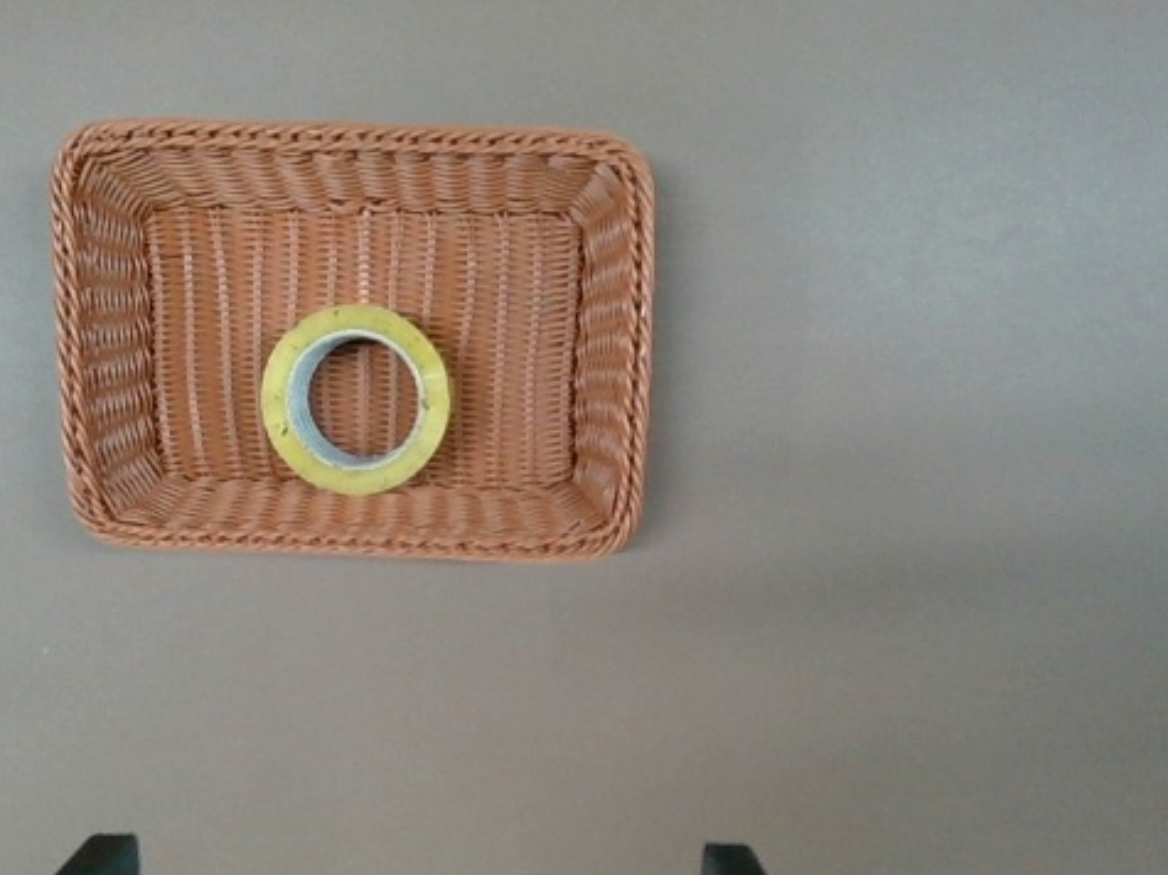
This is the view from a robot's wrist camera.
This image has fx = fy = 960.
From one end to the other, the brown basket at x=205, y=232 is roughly 0.341 m.
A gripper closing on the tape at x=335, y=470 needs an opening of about 0.111 m.
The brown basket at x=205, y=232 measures 0.243 m across.
